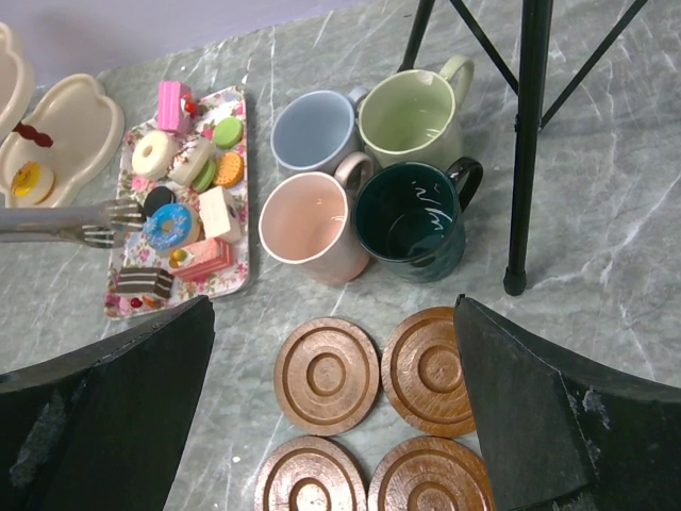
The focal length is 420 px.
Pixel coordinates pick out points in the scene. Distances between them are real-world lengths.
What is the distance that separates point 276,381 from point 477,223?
0.824ft

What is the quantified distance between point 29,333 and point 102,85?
1.396 feet

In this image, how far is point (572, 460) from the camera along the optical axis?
0.228ft

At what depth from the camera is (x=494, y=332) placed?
10.8 cm

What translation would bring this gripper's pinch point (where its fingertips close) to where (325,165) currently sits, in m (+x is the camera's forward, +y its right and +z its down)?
(0.225, -0.015, -0.097)

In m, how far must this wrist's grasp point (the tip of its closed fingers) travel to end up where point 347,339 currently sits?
0.26

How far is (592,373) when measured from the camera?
0.08 meters

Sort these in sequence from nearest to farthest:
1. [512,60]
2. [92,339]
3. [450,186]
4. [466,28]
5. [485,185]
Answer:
[450,186]
[485,185]
[512,60]
[466,28]
[92,339]

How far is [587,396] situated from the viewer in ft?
0.22

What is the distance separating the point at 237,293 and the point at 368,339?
16.9 cm

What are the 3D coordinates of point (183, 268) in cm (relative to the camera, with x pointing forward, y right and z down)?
(46.7, -18.4, 1.7)

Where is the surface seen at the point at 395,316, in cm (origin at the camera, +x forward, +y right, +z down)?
(40.3, 4.5, 6.1)

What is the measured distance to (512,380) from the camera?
0.10 meters

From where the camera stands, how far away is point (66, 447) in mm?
72

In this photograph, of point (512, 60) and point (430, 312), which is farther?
point (512, 60)

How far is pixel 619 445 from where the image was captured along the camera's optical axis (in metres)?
0.06

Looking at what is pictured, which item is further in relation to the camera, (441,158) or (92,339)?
(92,339)

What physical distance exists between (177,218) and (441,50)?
1.213ft

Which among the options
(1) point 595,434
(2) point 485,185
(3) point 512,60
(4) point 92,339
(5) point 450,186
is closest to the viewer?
(1) point 595,434

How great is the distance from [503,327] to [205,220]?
43.4 centimetres

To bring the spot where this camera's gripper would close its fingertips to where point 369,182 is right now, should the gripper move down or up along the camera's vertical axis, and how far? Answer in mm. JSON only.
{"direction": "up", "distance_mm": 79}

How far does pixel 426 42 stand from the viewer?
0.50 meters

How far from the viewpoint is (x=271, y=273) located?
0.47 metres

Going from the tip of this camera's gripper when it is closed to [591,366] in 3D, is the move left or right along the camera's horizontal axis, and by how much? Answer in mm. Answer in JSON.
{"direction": "right", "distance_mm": 55}

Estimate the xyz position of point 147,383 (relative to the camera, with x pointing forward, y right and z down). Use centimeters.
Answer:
(10.0, -4.9, 3.2)

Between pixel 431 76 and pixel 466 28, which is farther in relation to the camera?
pixel 466 28

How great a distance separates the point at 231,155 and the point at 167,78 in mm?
246
